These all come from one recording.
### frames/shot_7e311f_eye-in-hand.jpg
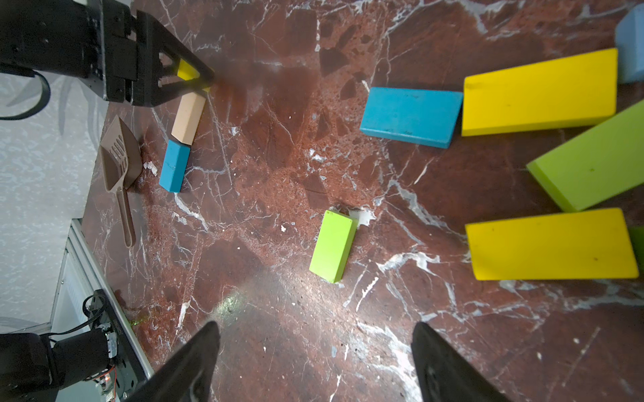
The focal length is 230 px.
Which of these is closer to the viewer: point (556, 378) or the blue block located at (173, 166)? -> point (556, 378)
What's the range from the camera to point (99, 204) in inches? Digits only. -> 17.7
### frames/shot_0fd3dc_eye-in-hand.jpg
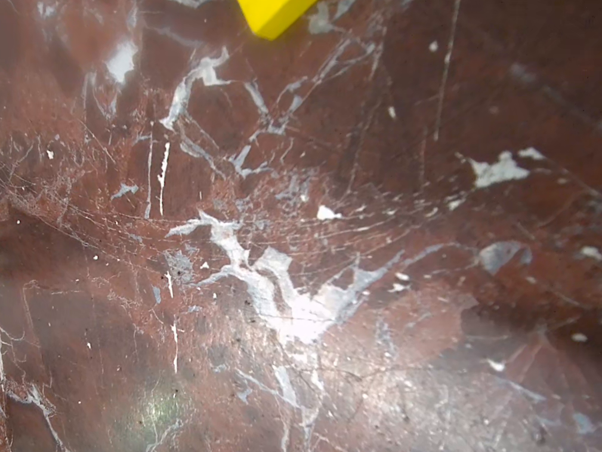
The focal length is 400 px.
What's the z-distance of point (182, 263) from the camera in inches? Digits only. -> 7.3
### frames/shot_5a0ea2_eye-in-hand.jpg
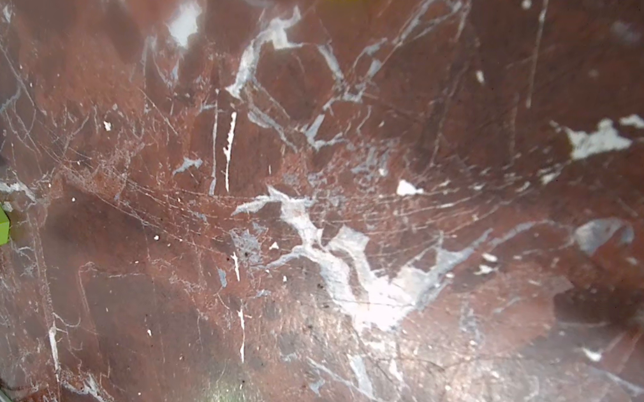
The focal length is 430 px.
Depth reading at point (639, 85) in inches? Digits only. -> 4.7
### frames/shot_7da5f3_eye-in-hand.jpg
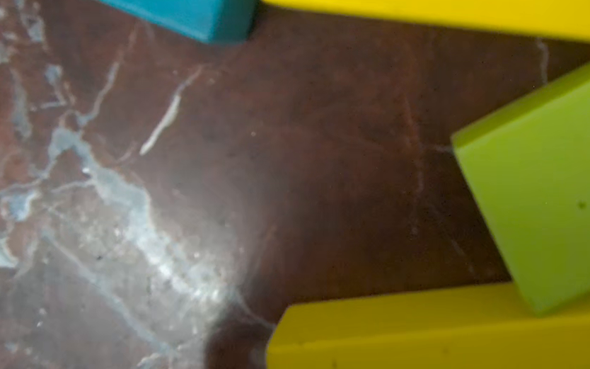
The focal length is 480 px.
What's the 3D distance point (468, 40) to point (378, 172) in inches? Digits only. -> 1.1
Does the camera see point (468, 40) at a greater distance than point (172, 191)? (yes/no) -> No.
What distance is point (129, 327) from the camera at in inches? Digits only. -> 4.5
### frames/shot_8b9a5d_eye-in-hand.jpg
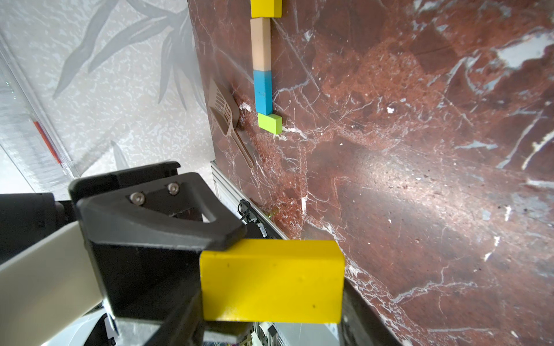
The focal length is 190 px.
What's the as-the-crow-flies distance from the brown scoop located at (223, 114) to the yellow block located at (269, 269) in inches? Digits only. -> 16.2
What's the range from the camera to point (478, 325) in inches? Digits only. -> 7.2
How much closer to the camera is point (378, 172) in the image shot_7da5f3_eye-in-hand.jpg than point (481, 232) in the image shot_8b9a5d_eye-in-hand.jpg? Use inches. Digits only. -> 2.7
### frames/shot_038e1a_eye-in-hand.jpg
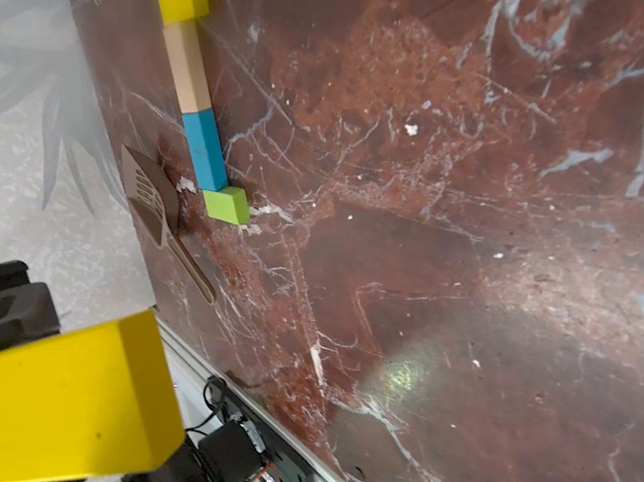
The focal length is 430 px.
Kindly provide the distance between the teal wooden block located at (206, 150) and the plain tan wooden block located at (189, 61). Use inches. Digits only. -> 2.4
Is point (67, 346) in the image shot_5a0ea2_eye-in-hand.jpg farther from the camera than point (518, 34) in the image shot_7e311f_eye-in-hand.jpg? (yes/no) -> Yes.
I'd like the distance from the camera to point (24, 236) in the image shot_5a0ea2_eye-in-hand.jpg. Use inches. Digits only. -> 12.2
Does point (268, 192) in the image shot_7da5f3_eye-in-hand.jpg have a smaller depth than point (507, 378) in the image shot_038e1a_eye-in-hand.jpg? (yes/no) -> Yes.
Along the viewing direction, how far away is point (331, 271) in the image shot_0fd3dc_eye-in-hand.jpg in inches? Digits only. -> 6.2
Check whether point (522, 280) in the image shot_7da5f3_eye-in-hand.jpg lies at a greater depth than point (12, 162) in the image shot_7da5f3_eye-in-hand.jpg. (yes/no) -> No.
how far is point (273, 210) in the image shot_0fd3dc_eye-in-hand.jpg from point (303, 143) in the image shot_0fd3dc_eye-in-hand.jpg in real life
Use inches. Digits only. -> 1.0
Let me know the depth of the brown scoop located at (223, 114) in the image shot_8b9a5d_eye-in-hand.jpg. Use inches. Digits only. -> 17.4
